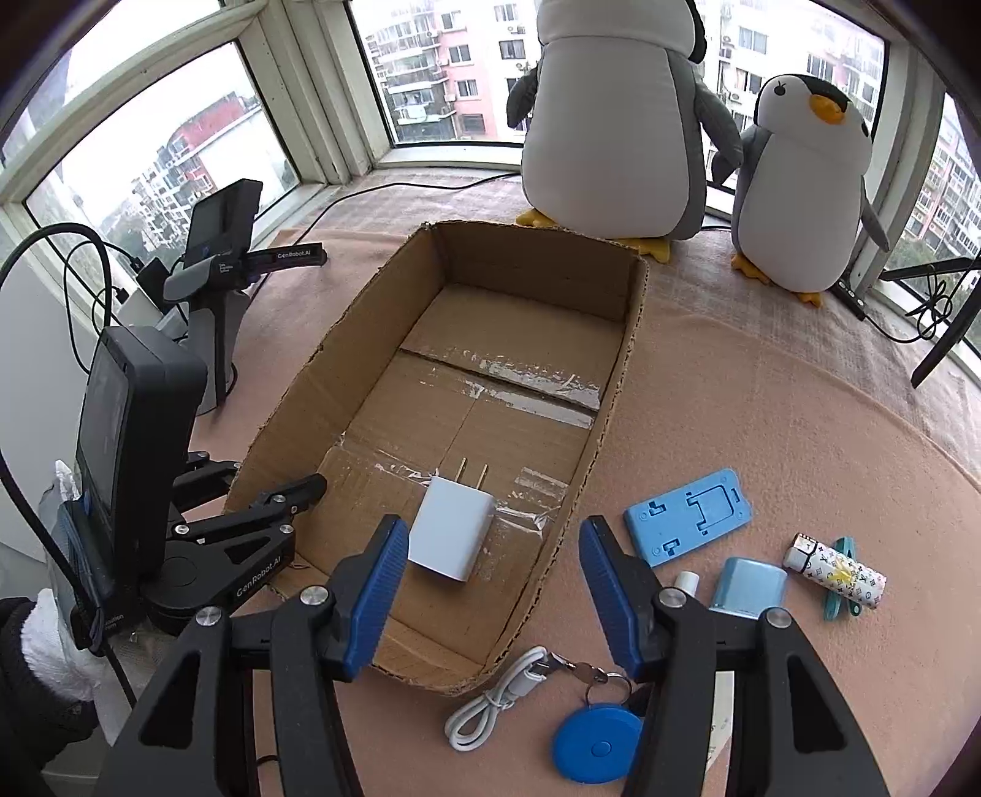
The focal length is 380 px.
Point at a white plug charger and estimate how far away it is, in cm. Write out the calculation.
Location: (450, 530)
Edges: (422, 503), (487, 530)
Size in pixels = √((487 − 422)² + (530 − 503)²) = 70 px
Real size ≈ 3.7 cm
Depth = focal length × real size ÷ size in pixels = 380 × 3.7 ÷ 70 = 20.1 cm
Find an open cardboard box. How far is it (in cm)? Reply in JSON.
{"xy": [533, 270], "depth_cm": 26.2}
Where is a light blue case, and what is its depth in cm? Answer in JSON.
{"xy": [747, 585], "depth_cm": 15.1}
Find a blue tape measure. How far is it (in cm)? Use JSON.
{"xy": [594, 744], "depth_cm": 13.6}
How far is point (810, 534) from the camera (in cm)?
17.4
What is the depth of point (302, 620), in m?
0.063
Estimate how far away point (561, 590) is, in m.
0.192
